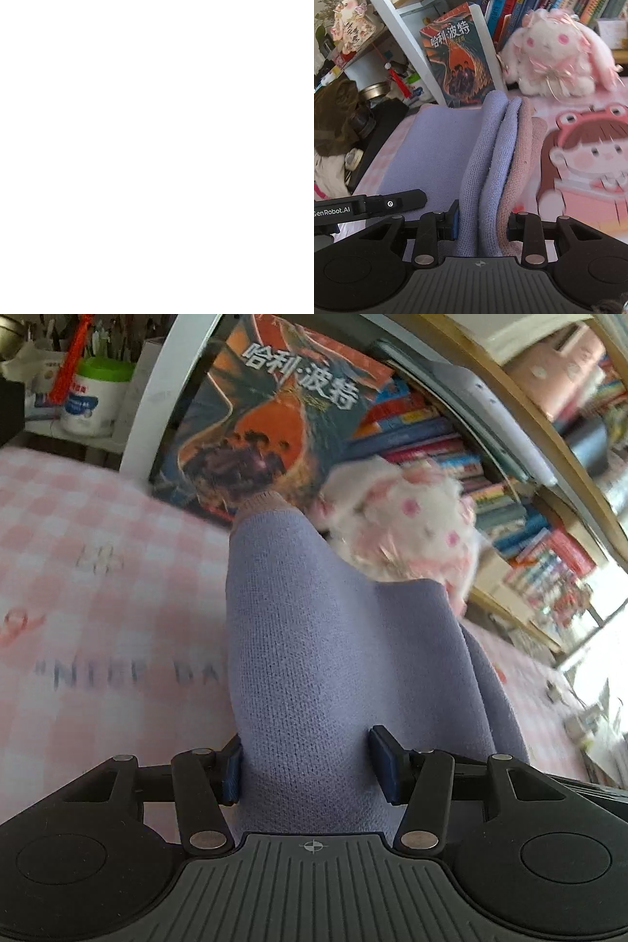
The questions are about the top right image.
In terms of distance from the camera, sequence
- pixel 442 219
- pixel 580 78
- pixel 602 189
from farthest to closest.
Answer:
pixel 580 78 → pixel 602 189 → pixel 442 219

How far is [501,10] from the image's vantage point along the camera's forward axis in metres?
0.348

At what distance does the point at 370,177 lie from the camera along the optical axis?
0.458m

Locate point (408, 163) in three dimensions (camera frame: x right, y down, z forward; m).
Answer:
(-0.068, 0.007, 0.197)

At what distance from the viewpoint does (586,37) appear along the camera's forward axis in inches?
8.91

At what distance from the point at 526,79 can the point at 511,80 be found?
0.043 meters

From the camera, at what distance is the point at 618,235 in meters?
0.133

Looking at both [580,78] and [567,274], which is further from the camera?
[580,78]

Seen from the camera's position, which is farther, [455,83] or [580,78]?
[455,83]

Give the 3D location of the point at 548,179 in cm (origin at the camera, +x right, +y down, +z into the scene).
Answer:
(10.0, 2.8, 22.9)

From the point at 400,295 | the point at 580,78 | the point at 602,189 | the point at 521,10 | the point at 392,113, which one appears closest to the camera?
the point at 400,295

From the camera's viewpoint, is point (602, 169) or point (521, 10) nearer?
point (602, 169)

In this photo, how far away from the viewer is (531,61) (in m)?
0.303

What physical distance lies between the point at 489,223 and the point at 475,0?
49.2cm

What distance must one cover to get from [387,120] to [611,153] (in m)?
0.609

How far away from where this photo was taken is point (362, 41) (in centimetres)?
41.0

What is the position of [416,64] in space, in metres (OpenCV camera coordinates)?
(-0.147, -0.246, 0.442)

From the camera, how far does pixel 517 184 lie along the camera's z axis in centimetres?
11.5

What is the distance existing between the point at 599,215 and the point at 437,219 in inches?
6.78

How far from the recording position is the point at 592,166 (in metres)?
0.207

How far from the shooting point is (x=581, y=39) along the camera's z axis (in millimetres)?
229

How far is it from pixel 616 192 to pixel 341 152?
27.34 inches

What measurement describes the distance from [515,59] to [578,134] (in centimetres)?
19.8
